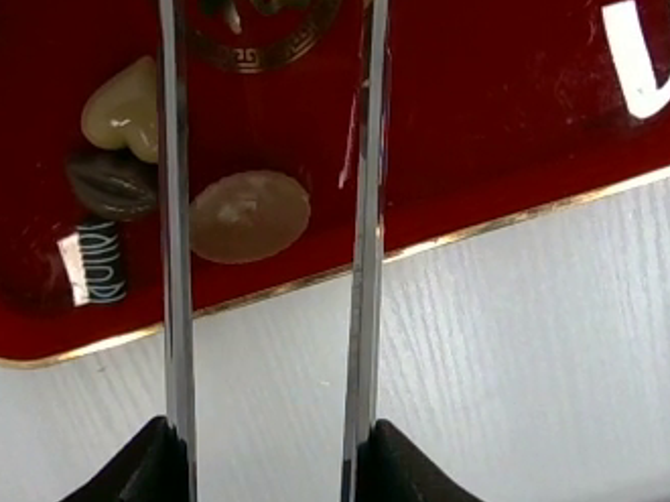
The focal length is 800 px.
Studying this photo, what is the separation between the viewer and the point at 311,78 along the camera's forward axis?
0.23 m

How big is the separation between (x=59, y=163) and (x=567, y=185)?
14.7cm

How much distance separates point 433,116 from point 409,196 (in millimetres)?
23

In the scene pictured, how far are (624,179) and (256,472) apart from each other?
5.80 inches

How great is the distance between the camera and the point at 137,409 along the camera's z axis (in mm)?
260

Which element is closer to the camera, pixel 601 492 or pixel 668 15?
pixel 668 15

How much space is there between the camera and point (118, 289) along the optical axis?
0.24 metres

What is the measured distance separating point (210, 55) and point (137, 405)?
114mm

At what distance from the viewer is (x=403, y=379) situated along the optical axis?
10.10 inches

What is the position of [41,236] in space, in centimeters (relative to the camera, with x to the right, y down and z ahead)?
(-9.1, -0.4, 24.4)

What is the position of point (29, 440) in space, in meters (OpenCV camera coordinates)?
(-0.105, 0.065, 0.263)

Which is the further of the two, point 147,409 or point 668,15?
point 147,409

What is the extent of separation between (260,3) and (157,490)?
15.5 centimetres

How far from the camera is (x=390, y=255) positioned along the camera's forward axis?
0.742ft

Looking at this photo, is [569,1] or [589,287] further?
[589,287]

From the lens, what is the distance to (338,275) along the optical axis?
22.9cm

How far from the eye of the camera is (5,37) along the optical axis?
0.23m

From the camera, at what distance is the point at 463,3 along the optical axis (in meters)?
0.23

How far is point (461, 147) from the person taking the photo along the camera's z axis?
23.6cm

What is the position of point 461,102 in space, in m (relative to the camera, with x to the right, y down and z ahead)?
(0.035, -0.041, 0.233)

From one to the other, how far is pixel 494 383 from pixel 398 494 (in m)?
0.16
